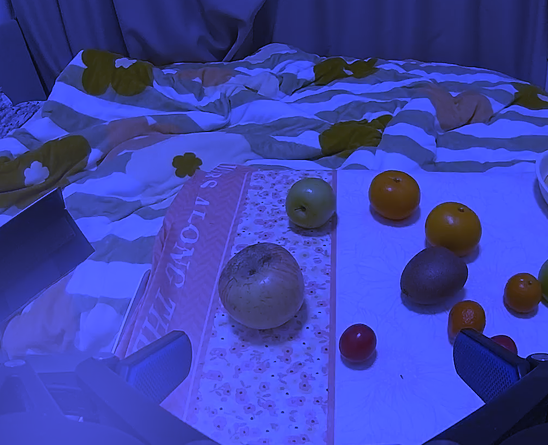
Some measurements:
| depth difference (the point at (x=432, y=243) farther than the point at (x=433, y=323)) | 2.0 in. |
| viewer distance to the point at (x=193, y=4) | 51.9 in. |
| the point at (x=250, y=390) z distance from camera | 11.9 in. |
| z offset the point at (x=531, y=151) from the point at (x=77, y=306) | 7.4 in. |
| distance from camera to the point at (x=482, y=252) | 15.2 in. |
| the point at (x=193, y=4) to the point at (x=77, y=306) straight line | 44.9 in. |
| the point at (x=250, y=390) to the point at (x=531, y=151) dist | 35.5 in. |
